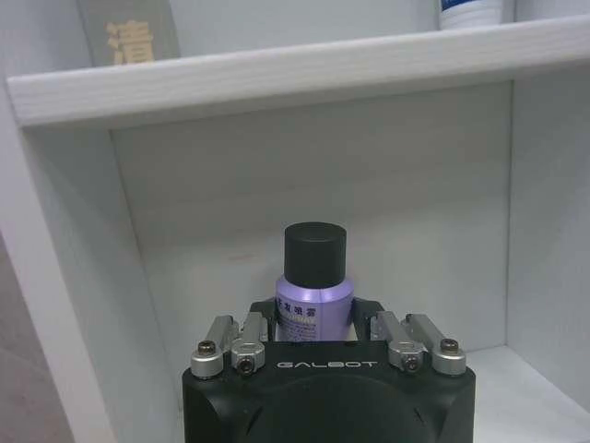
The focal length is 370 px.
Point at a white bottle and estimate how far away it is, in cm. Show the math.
Position in the image: (457, 13)
Edge pixels: (440, 14), (501, 14)
Span in the image = 501 − 440 = 61 px
Physical span ≈ 3.1 cm
Depth = focal length × physical span / span in the image = 370 × 3.1 / 61 = 18.8 cm
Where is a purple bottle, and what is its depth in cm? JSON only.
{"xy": [314, 267], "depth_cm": 19.2}
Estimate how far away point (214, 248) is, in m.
0.24
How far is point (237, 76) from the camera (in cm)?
13.1
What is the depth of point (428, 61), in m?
0.14
